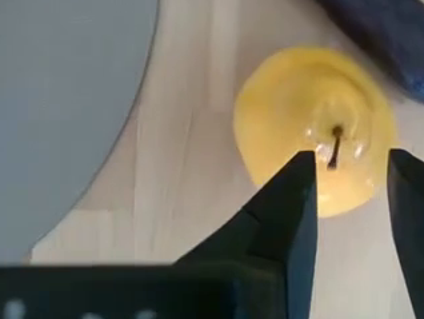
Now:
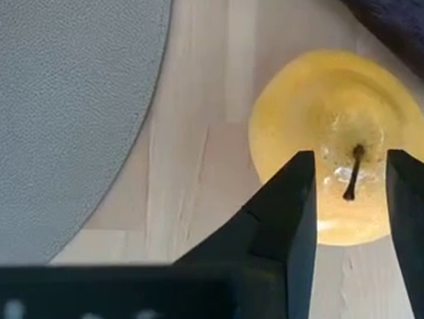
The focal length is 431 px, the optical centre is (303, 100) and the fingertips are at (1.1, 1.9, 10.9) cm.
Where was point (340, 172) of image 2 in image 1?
[321, 149]
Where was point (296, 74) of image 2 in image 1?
[277, 67]
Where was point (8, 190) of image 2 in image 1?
out of view
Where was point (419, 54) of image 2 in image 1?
[384, 50]
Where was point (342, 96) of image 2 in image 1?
[319, 87]
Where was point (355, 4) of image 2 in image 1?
[329, 6]
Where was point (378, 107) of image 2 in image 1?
[351, 96]
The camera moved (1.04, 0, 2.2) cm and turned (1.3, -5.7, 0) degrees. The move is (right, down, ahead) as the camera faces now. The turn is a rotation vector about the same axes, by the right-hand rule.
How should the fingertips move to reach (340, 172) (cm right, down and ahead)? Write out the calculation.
Same point in image 1: (321, 149)
Lens distortion: small
Corrected for the turn = (321, 149) rotated by (-1.3, 5.7, 0) degrees = (364, 159)
Shift in x = 364 - 340 = 24 px
Pixels from centre = 364 - 303 = 61 px
Depth = (focal length * move right - pixels from centre * move ahead) / shift = (431 * 1.04 - 61 * 2.2) / 24 = (448.24 - 134.2) / 24 = 314.04 / 24 = 13.1 cm
Right of the camera = (x - centre x) * depth / focal length = (340 - 303) * 13.1 / 431 = 1.1 cm
Down from the camera = (y - centre y) * depth / focal length = (172 - 100) * 13.1 / 431 = 2.2 cm
Offset = (right, down, depth) - fingertips = (1.1, 2.2, 13.1) - (1.1, 1.9, 10.9) = (0.0, 0.3, 2.2) cm
Between the fingers? no
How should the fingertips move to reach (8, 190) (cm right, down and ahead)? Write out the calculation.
Same point in image 1: out of view, so can't triangulate
Depth ≈ 19.4 cm
Right of the camera ≈ -13.5 cm
Down from the camera ≈ 4.1 cm
Offset = (right, down, depth) - fingertips = (-13.5, 4.1, 19.4) - (1.1, 1.9, 10.9) = (-14.6, 2.2, 8.5) cm
Between the fingers? no
